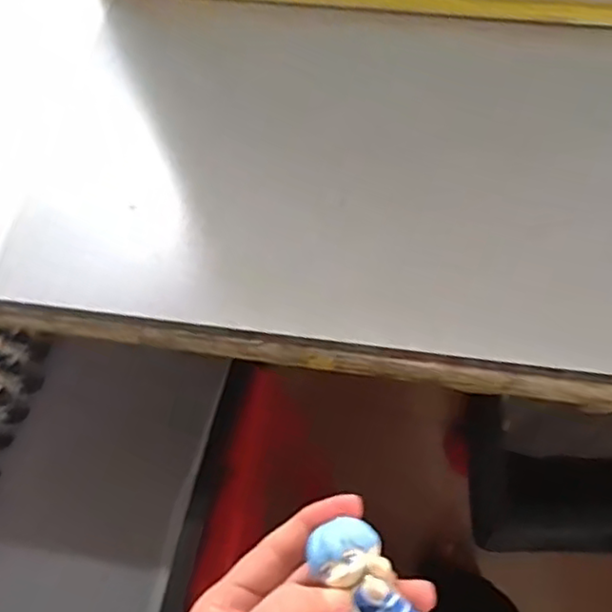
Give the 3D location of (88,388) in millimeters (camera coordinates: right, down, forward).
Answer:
(-217, 84, 663)

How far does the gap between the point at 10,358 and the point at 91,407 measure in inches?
3.60

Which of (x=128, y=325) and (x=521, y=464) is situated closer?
(x=128, y=325)

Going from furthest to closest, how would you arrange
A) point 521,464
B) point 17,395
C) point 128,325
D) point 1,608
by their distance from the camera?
point 17,395, point 1,608, point 521,464, point 128,325

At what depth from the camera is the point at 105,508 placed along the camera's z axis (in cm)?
63.5

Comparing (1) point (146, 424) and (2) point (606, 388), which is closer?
(2) point (606, 388)

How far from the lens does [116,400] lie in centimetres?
66.3

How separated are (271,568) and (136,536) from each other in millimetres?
423

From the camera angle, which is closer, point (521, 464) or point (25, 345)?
point (521, 464)

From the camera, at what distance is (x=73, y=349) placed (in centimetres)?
67.3

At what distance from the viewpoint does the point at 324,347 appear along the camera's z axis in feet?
1.153

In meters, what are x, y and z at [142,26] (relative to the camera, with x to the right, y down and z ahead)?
(-0.119, -0.200, 0.515)

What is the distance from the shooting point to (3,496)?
610 mm

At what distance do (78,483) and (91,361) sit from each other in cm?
12.1

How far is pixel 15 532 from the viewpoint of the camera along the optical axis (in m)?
0.600

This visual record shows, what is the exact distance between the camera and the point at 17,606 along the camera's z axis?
58.2cm

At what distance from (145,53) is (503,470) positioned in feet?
1.399

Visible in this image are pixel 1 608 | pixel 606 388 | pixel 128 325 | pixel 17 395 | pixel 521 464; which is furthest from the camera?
pixel 17 395

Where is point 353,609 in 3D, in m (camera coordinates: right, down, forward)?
(0.018, 0.114, 0.238)

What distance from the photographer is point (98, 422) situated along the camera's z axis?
2.146 ft

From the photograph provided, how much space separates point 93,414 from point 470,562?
23.93 inches

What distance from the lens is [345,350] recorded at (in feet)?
1.155

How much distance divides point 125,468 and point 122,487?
0.062ft
